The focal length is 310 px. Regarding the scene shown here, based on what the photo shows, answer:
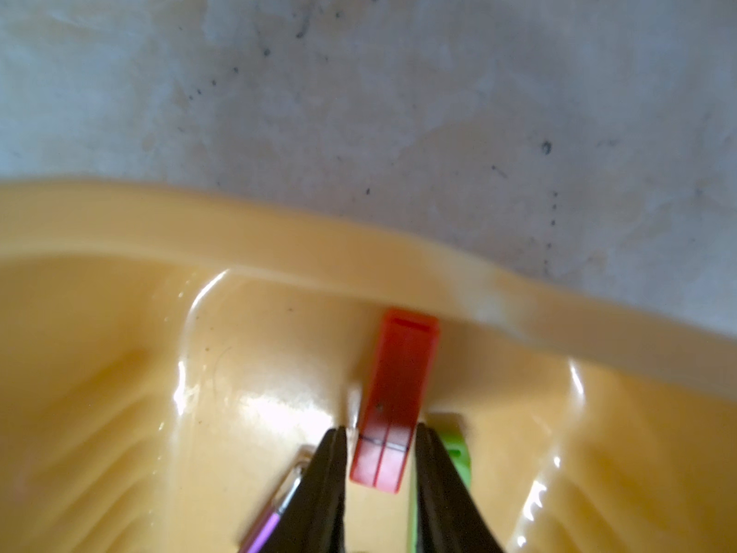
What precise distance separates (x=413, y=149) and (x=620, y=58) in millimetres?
61

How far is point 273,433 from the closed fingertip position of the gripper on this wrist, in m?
0.034

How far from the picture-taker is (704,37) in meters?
0.085

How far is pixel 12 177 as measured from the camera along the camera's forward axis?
8.4cm

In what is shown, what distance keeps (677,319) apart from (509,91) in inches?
3.64

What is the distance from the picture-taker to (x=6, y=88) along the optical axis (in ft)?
0.260

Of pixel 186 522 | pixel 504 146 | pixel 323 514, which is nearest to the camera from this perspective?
pixel 323 514

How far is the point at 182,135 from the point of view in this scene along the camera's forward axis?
84 mm

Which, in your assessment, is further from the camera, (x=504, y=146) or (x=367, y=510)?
(x=367, y=510)

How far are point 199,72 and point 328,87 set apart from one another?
34 mm

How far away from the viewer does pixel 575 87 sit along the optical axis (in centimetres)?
8.6

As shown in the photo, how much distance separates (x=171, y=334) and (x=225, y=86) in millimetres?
68

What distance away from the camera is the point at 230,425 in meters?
0.105

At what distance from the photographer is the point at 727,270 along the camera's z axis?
0.335ft

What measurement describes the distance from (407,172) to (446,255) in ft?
0.084

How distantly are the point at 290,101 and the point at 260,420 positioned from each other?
93mm

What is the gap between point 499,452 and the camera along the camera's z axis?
4.42 inches

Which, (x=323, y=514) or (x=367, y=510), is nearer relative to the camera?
(x=323, y=514)

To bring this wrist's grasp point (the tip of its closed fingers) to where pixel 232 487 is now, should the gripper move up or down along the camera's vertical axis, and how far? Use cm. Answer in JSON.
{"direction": "down", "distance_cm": 2.1}

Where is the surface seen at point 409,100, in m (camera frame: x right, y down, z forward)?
(0.011, -0.045, 0.085)

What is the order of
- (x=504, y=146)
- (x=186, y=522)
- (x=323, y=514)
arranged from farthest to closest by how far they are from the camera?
(x=186, y=522) → (x=504, y=146) → (x=323, y=514)

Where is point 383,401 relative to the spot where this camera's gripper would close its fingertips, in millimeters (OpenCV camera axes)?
(4, -14, 0)

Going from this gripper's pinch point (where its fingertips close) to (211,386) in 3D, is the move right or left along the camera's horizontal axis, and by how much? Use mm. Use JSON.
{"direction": "left", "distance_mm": 52}

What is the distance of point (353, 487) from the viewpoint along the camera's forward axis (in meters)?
0.112

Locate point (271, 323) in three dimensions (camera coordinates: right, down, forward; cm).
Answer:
(-3.0, 1.3, 9.6)

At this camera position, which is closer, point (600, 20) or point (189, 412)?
point (600, 20)

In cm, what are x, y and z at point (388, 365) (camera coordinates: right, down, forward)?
(0.6, 2.5, 9.4)
